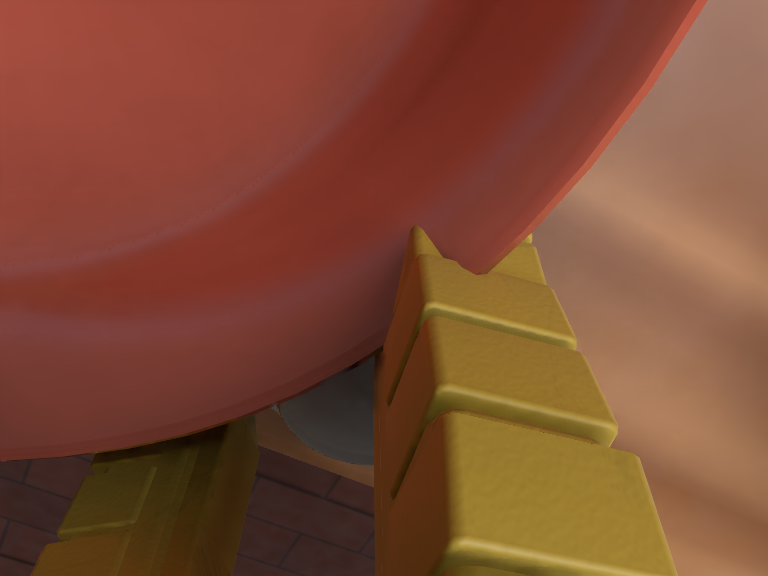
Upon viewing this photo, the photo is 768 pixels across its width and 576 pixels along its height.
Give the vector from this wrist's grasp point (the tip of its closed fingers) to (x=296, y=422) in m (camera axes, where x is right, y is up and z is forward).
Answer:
(-0.015, -0.013, -0.011)

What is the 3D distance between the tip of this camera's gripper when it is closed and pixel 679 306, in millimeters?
64

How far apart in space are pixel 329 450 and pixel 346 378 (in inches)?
0.70

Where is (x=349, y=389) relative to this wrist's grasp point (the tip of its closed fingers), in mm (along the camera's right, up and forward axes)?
(-5, -7, -15)

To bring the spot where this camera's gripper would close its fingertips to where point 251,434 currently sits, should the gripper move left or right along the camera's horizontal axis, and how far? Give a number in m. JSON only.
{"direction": "left", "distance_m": 0.023}

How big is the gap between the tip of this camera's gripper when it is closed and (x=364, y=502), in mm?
1480

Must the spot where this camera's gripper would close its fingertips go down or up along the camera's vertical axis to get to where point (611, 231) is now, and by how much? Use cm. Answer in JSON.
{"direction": "up", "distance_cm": 2.3}

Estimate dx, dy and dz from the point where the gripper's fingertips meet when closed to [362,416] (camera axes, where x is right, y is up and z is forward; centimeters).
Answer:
(-0.2, -1.2, -1.1)

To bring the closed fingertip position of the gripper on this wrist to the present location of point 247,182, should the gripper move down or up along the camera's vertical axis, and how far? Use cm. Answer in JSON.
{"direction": "up", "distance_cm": 2.8}

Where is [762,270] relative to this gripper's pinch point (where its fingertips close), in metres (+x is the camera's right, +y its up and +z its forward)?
(0.078, 0.015, 0.000)

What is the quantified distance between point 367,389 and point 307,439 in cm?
1.7

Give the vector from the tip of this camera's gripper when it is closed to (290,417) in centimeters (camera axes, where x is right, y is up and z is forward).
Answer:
(-1.6, -1.2, -1.1)

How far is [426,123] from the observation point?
0.090m

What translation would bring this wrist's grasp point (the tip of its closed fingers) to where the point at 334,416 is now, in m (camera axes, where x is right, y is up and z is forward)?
(-0.008, -0.012, -0.011)

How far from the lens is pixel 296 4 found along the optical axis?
0.100 meters

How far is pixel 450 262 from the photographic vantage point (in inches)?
3.10

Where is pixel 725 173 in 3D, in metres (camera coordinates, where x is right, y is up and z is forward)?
(0.064, 0.021, 0.131)

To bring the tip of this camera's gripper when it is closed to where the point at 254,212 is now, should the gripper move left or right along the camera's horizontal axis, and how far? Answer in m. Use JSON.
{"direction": "left", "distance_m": 0.018}

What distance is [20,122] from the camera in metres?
0.114

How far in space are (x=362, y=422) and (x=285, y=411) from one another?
14 mm
